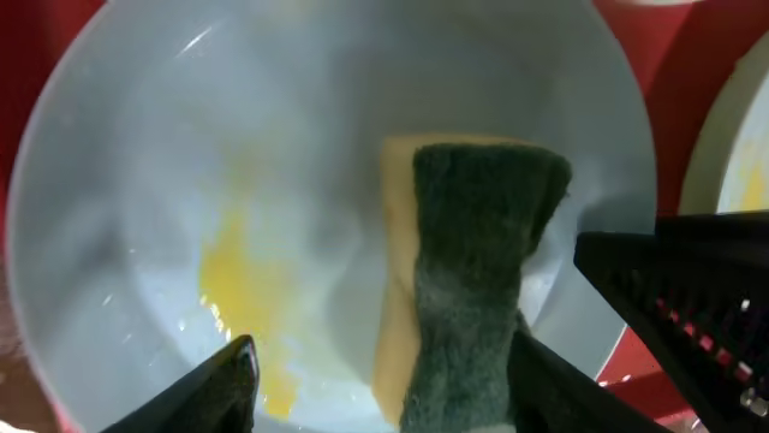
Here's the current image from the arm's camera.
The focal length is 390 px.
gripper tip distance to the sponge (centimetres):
5
